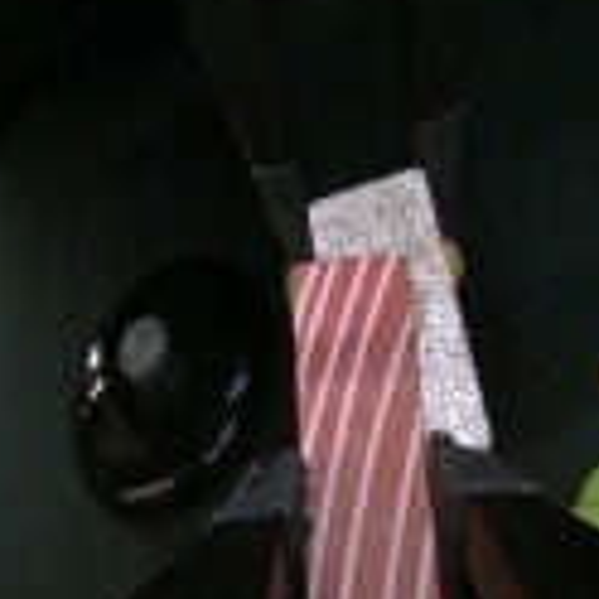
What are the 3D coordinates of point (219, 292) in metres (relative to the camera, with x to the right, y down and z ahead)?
(-0.041, -0.002, 0.402)

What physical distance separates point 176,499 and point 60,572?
0.07 m

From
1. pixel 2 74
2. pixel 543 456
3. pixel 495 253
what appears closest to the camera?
pixel 543 456

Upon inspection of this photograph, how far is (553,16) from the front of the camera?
42.2 centimetres

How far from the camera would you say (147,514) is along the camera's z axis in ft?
1.21

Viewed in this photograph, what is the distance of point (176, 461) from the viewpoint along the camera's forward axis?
0.36 meters

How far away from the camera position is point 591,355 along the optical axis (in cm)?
31.7

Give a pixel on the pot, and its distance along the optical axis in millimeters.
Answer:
(171, 379), 375 millimeters

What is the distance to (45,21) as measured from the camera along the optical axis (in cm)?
62.4

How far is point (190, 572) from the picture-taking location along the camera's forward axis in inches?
3.78

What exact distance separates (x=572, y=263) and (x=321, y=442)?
0.24 metres

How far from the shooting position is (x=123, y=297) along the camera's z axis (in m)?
0.43

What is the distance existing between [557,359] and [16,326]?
33.1 centimetres

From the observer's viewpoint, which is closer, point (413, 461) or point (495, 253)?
point (413, 461)

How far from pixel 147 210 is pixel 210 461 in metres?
0.17

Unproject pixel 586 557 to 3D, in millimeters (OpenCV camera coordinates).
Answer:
(36, 24, 91)

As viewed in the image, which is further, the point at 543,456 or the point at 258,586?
the point at 543,456

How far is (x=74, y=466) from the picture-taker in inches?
16.11

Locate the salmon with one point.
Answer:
[364, 504]
